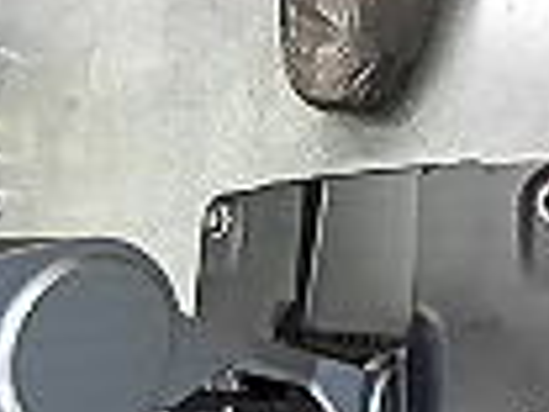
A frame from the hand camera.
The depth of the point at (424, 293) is 22.4 in.
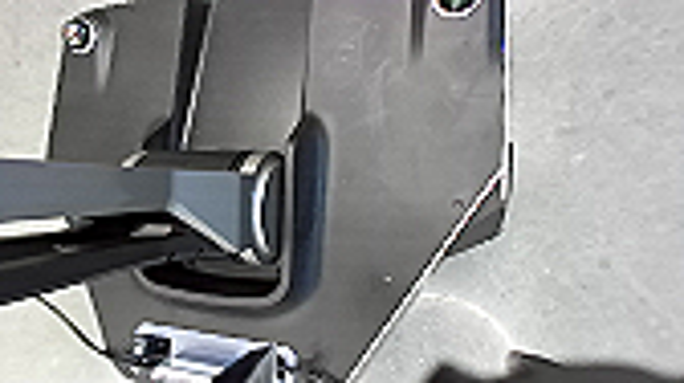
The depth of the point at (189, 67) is 20.6 in.
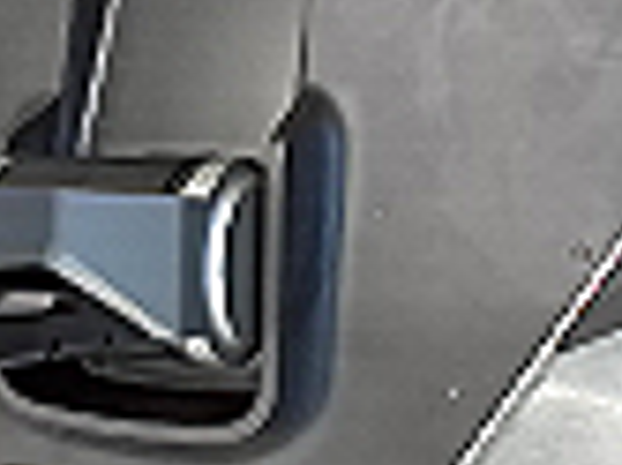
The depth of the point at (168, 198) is 13.6 in.
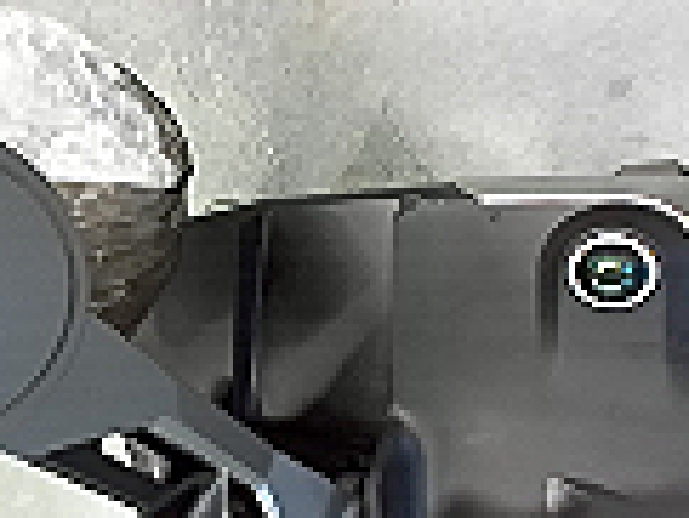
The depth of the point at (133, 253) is 16.0 in.
